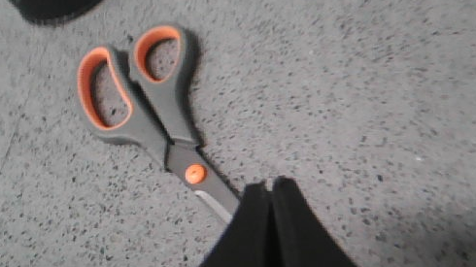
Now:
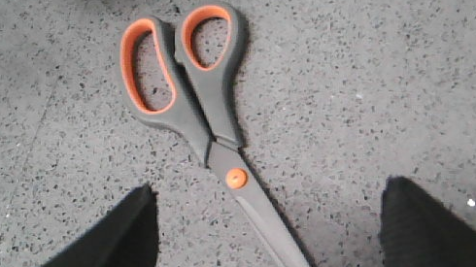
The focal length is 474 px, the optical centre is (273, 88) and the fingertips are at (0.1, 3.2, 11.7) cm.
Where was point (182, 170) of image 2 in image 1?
[144, 178]
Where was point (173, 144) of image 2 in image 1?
[134, 156]
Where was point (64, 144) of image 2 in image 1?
[28, 174]
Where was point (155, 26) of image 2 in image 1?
[109, 53]
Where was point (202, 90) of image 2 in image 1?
[157, 101]
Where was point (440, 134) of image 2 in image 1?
[382, 103]
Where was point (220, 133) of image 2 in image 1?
[176, 135]
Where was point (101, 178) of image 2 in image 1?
[66, 199]
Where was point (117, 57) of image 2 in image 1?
[75, 88]
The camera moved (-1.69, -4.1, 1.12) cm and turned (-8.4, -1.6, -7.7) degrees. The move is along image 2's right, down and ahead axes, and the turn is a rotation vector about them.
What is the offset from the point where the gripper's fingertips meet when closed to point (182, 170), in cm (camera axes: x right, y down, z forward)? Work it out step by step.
Match in image 1: (144, 178)
Lens distortion: small
Without the rotation = (144, 178) rotated by (8.4, 1.6, 7.7) degrees = (154, 91)
Parallax in y = 91 - 170 = -79 px
Pixels from centre = 91 - 88 = 3 px
Depth = (focal length × move down - pixels from centre × move ahead) / parallax = (474 × (-4.1) - 3 × 1.12) / (-79) = (-1943.4 - 3.36) / (-79) = -1946.76 / (-79) = 24.6 cm
Right of the camera = (x - centre x) × depth / focal length = (182 - 273) × 24.6 / 474 = -4.7 cm
Down from the camera = (y - centre y) × depth / focal length = (170 - 88) × 24.6 / 474 = 4.3 cm
Offset = (right, down, depth) - fingertips = (-4.7, 4.3, 24.6) - (0.1, 3.2, 11.7) = (-4.8, 1.1, 12.9) cm
Between the fingers? no
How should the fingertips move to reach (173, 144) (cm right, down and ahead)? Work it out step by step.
Match in image 1: (134, 156)
Lens distortion: small
Without the rotation = (134, 156) rotated by (8.4, 1.6, 7.7) degrees = (146, 68)
Parallax in y = 68 - 144 = -76 px
Pixels from centre = 68 - 88 = -20 px
Depth = (focal length × move down - pixels from centre × move ahead) / parallax = (474 × (-4.1) - (-20) × 1.12) / (-76) = (-1943.4 - (-22.4)) / (-76) = -1921 / (-76) = 25.3 cm
Right of the camera = (x - centre x) × depth / focal length = (173 - 273) × 25.3 / 474 = -5.3 cm
Down from the camera = (y - centre y) × depth / focal length = (144 - 88) × 25.3 / 474 = 3.0 cm
Offset = (right, down, depth) - fingertips = (-5.3, 3.0, 25.3) - (0.1, 3.2, 11.7) = (-5.4, -0.2, 13.6) cm
Between the fingers? no
